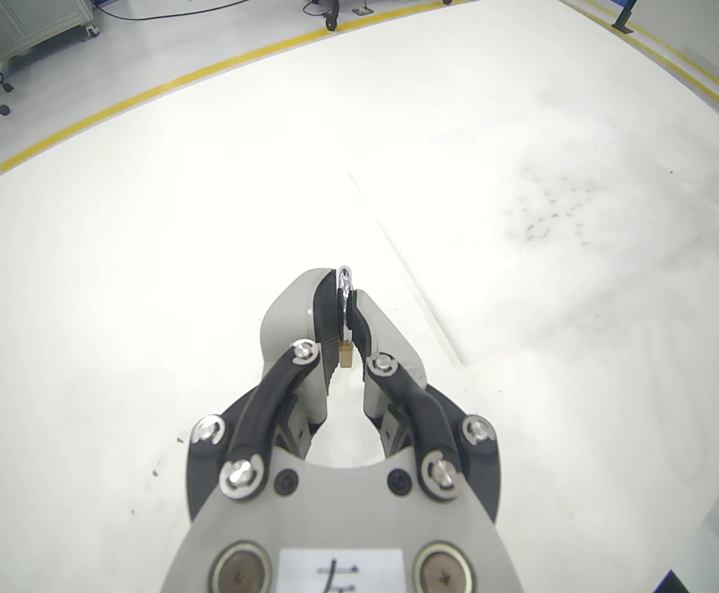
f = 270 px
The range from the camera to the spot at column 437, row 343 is 18.8 cm.
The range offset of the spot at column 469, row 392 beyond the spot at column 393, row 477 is 11.7 cm.
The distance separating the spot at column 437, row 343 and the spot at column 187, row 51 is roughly 238.0 cm.
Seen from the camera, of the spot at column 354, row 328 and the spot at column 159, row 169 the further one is the spot at column 159, row 169.
